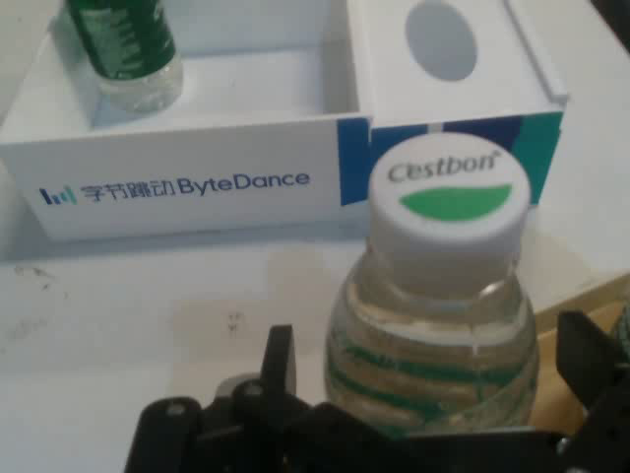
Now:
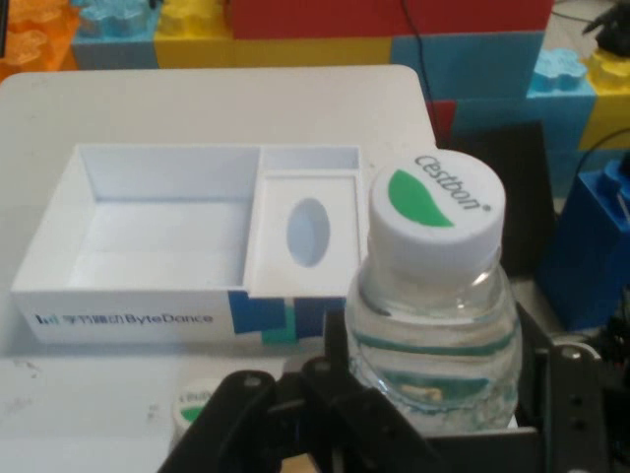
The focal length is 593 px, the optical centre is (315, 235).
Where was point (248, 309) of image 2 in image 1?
[366, 155]
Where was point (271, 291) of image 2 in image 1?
[404, 118]
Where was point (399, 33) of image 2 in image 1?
out of view
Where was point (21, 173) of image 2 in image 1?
[8, 44]
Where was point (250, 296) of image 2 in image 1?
[372, 127]
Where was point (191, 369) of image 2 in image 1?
[281, 259]
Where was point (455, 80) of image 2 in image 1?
out of view
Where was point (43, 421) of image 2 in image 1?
[67, 347]
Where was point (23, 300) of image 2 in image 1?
[16, 161]
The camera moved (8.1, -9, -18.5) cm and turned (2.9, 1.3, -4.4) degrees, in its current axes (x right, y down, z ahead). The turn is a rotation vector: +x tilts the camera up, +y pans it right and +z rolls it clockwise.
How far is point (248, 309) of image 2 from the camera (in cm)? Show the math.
Same point in image 1: (366, 155)
Lens distortion: small
Without the rotation = (366, 155) rotated by (-2.9, -1.3, 4.4) degrees = (357, 189)
Shift in y = 189 - 309 = -120 px
Pixels from centre = 189 - 235 = -46 px
Depth = (focal length · move down - pixels from centre · move ahead) / shift = (593 · (-9) - (-46) · (-18.5)) / (-120) = (-5337 - 851) / (-120) = -6188 / (-120) = 51.6 cm
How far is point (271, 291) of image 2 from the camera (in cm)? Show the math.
Same point in image 1: (404, 118)
Lens distortion: small
Without the rotation = (404, 118) rotated by (-2.9, -1.3, 4.4) degrees = (397, 156)
Shift in y = 156 - 291 = -135 px
Pixels from centre = 156 - 235 = -79 px
Depth = (focal length · move down - pixels from centre · move ahead) / shift = (593 · (-9) - (-79) · (-18.5)) / (-135) = (-5337 - 1461.5) / (-135) = -6798.5 / (-135) = 50.4 cm
